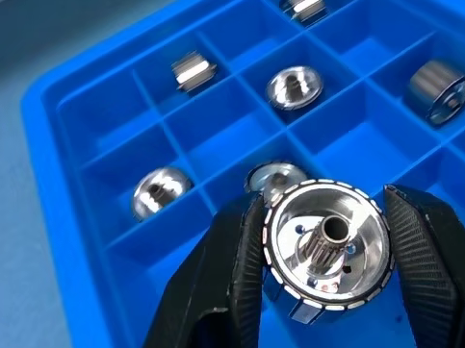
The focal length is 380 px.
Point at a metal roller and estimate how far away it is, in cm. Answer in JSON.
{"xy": [439, 90], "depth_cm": 19.2}
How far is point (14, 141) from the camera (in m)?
0.288
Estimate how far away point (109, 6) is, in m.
0.371
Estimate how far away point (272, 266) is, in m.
0.096
